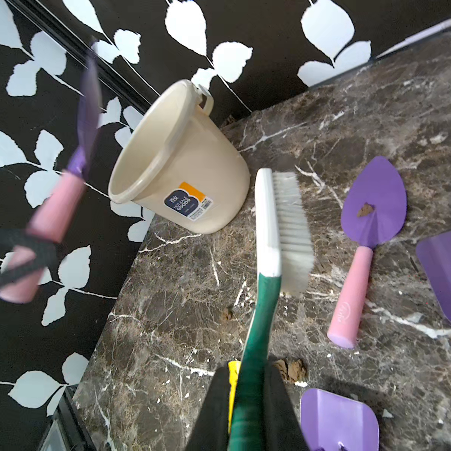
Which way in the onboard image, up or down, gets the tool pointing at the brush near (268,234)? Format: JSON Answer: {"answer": "up"}
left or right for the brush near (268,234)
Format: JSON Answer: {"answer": "right"}
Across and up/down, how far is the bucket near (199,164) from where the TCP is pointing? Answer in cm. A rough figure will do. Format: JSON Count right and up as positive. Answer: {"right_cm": -7, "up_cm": 0}
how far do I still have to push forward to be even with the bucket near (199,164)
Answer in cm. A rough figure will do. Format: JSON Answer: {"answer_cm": 32}
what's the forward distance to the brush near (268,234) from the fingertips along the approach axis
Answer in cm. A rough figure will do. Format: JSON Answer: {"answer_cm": 5}
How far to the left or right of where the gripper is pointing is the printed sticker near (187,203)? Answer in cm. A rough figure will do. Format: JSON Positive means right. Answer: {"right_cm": -9}
